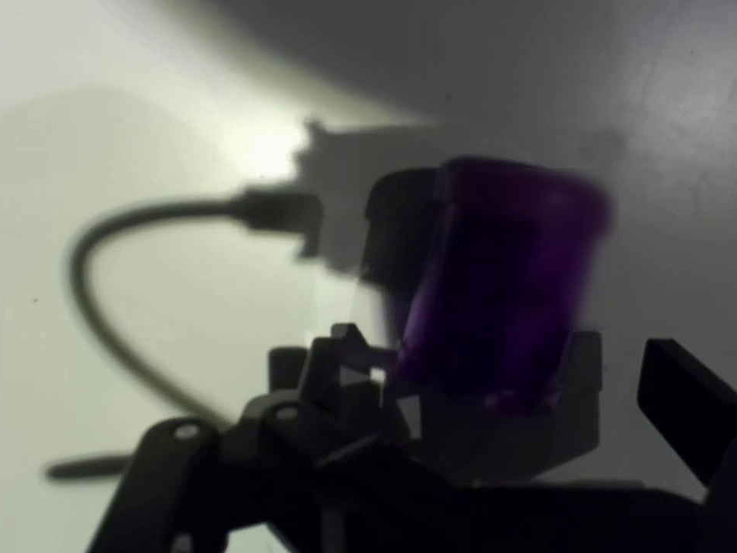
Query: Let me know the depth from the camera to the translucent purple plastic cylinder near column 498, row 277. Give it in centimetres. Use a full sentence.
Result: Looking through the camera, the translucent purple plastic cylinder near column 498, row 277 is about 13.5 cm away.
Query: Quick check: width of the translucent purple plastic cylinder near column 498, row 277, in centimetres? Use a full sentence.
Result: The physical width of the translucent purple plastic cylinder near column 498, row 277 comes out to 4.0 cm.
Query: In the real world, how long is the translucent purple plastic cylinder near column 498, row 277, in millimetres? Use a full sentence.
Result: From one end to the other, the translucent purple plastic cylinder near column 498, row 277 is roughly 58 mm.
